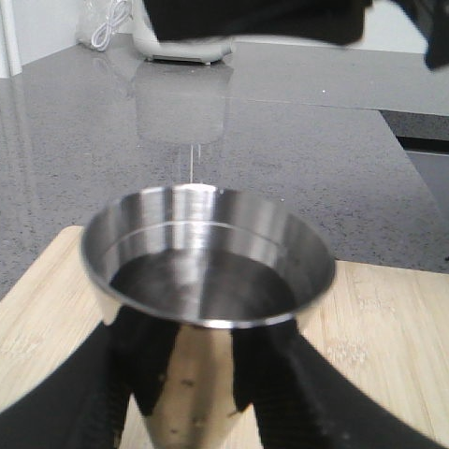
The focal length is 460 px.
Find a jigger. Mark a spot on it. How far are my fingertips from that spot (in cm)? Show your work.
Where the fingertips would meet: at (194, 337), depth ~ 11.6 cm
Jigger: at (196, 266), depth ~ 10.6 cm
Ahead = object depth - fingertip depth = 10.6 - 11.6 = -1.0 cm
Right of the fingertips ~ 0.1 cm
Down from the fingertips ~ -1.9 cm
Distance = sqrt(ahead**2 + right**2 + down**2) = sqrt((-1.0)**2 + 0.1**2 + (-1.9)**2) = 2.1 cm
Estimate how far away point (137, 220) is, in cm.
9.9
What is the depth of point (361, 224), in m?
0.388
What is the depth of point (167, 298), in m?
0.104
